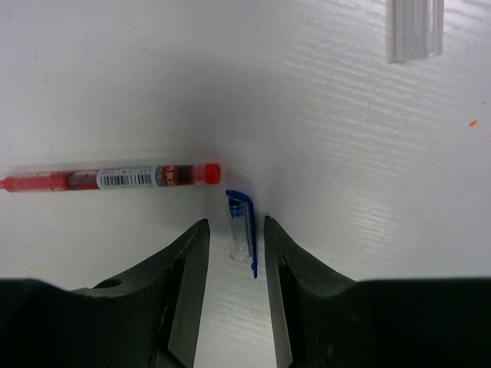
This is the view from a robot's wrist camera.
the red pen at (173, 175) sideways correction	Left by 0.029 meters.
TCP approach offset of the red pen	0.011 meters.
